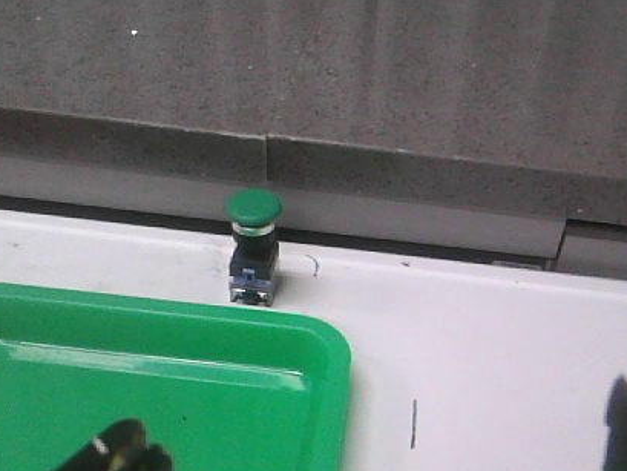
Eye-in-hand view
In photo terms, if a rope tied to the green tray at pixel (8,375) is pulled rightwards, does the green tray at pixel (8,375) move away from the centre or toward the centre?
toward the centre

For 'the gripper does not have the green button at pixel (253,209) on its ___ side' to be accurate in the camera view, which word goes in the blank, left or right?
right

